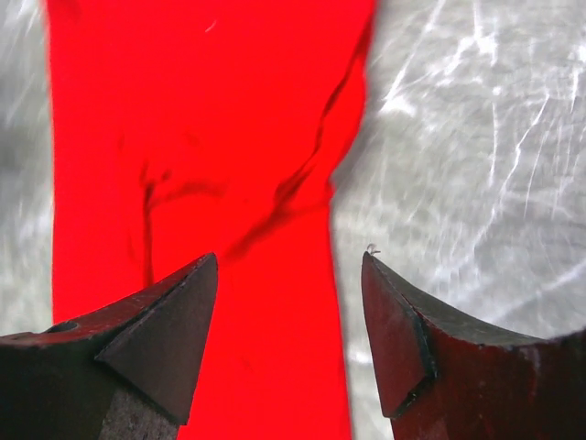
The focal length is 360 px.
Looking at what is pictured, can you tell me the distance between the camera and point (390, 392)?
3.89 inches

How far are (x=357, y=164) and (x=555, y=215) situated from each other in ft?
0.45

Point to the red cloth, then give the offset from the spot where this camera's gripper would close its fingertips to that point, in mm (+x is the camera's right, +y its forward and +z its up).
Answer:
(192, 137), offset (-77, 127, 80)

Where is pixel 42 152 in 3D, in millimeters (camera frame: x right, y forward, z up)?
(-231, 320, 59)

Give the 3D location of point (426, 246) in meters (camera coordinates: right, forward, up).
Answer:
(0.091, 0.261, -0.020)

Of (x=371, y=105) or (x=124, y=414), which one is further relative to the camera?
(x=371, y=105)

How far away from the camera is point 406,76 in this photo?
252 mm

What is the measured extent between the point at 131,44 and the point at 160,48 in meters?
0.03

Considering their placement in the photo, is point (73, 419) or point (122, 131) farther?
point (122, 131)

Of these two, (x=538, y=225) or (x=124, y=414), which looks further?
(x=538, y=225)

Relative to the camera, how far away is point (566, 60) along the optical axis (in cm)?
23.2

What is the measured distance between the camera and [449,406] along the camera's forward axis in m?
0.06

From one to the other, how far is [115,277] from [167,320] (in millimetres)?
248

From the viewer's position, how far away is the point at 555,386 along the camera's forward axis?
0.04 m

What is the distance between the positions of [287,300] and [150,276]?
0.12 metres

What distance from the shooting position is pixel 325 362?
0.28 meters

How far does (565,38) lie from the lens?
23.1 centimetres

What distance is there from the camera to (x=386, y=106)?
0.843 feet
